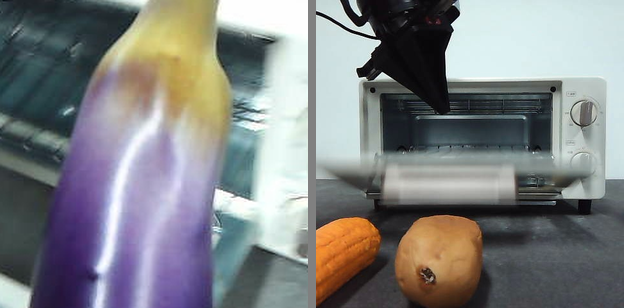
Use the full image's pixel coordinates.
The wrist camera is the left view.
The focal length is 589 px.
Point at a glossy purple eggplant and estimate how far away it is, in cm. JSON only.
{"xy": [123, 263], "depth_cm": 9.3}
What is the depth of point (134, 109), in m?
0.10
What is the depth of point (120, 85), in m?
0.10
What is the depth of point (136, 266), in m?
0.09
